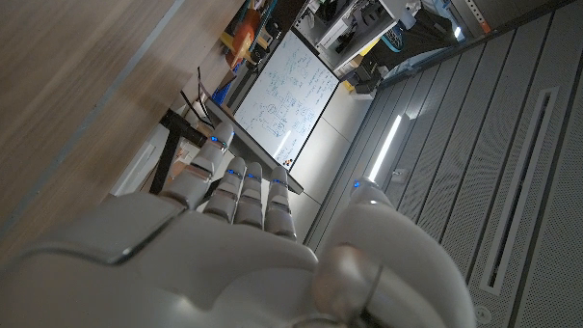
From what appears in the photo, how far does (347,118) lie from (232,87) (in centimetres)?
147.8

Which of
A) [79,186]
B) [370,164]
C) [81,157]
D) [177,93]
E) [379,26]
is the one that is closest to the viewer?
[81,157]

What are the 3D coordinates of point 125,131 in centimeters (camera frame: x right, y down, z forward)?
(-29.6, -5.3, 38.5)

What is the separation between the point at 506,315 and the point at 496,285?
4.94 inches

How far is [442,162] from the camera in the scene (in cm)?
166.6

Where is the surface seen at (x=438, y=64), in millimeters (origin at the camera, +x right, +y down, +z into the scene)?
(1580, -983, 2322)

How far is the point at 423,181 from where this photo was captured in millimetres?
1711

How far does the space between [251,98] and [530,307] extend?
7.135ft

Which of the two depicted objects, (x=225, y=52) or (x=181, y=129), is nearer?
(x=181, y=129)

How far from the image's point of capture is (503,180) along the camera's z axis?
1.268m

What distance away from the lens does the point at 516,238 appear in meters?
1.071

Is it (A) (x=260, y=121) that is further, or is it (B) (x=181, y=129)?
(A) (x=260, y=121)

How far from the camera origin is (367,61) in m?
2.440

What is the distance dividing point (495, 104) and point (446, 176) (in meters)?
0.591

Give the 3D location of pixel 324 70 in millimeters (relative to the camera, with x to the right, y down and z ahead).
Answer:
(351, -915, 2322)

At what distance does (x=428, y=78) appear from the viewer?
2338 millimetres

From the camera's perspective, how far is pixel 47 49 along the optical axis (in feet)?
0.566

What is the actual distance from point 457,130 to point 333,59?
1.382 metres

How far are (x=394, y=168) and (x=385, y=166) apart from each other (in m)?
0.078

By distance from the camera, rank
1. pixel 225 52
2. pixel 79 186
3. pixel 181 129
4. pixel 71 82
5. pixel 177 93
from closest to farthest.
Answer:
pixel 71 82 → pixel 79 186 → pixel 177 93 → pixel 181 129 → pixel 225 52

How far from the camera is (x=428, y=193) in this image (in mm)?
1624

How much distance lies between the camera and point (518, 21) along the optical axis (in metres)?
1.761
